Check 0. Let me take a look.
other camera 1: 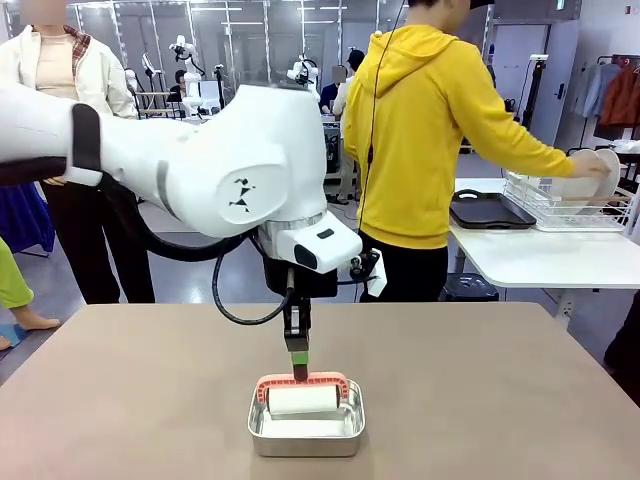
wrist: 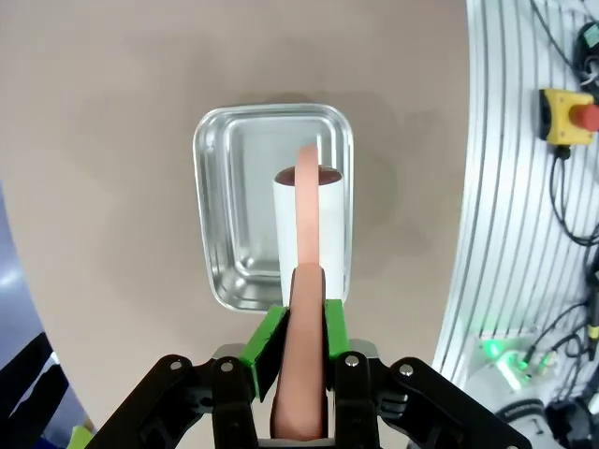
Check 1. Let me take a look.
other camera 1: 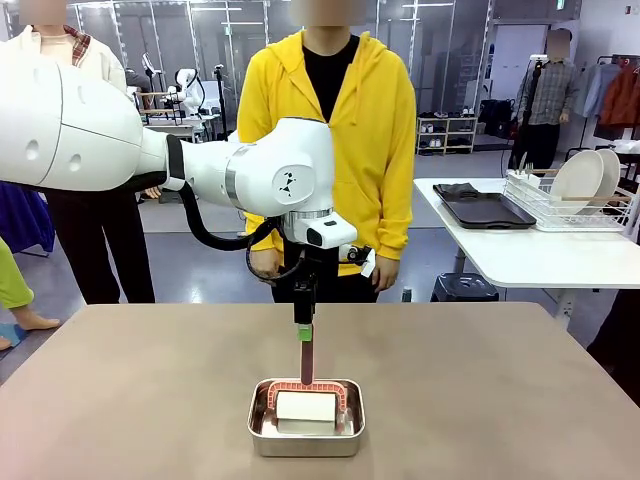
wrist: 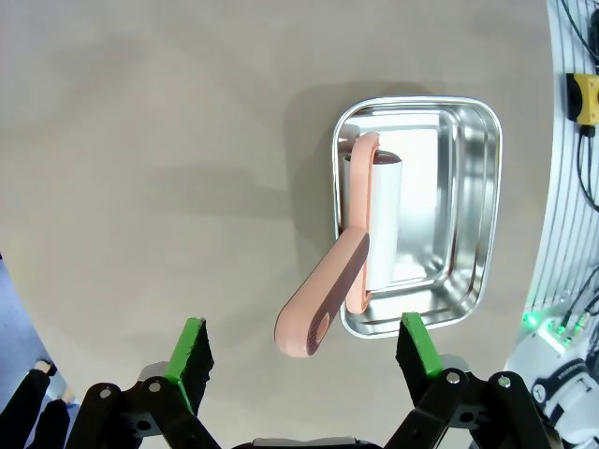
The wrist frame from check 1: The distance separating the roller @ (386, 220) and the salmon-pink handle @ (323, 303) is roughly 10.9 centimetres.
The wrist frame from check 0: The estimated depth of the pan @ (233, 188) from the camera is 32.0 centimetres.
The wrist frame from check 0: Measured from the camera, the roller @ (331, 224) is 19.5 centimetres away.
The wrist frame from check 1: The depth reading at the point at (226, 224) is 27.9 centimetres.
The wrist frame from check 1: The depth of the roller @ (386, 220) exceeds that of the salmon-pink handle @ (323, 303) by 8.8 centimetres.
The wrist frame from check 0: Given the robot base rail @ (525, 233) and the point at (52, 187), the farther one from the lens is the robot base rail @ (525, 233).
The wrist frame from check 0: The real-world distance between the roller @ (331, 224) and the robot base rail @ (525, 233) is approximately 43.9 centimetres.
